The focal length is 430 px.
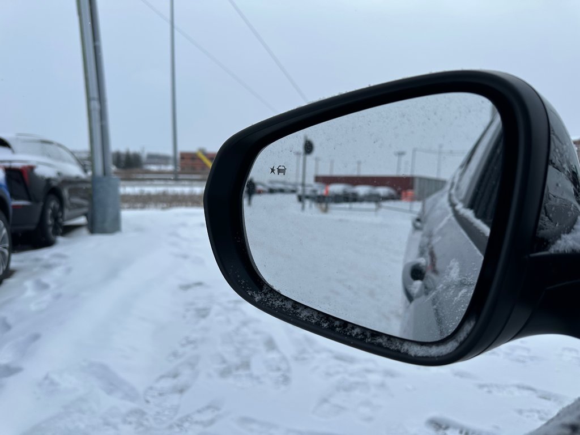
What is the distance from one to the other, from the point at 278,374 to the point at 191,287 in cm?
196

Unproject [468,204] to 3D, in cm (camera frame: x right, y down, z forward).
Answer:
(87, -6, 209)

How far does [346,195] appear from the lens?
1976mm

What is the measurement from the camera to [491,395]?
240 centimetres

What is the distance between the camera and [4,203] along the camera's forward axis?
487 centimetres

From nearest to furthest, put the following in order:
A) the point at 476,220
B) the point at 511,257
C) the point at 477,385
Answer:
the point at 511,257, the point at 476,220, the point at 477,385

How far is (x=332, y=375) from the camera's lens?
2.67m

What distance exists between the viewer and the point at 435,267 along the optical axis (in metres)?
1.80

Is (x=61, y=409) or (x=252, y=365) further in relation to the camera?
(x=252, y=365)

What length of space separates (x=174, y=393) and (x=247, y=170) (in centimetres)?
164

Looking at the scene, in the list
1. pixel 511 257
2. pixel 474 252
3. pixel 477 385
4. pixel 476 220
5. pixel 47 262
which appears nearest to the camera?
pixel 511 257

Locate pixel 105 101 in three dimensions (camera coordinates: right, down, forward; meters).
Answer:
(-3.05, -1.92, 7.07)

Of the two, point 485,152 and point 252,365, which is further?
point 252,365

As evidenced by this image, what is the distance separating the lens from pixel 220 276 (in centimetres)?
485

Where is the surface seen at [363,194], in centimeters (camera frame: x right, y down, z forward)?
(35, -11, 204)

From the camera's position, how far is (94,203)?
23.2 feet

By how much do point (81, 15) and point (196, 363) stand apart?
6.15 meters

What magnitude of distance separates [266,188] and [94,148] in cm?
635

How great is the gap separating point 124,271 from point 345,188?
3356 mm

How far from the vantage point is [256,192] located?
1502mm

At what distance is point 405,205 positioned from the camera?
2926 mm

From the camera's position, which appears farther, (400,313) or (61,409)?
(400,313)

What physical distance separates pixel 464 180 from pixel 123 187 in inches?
798
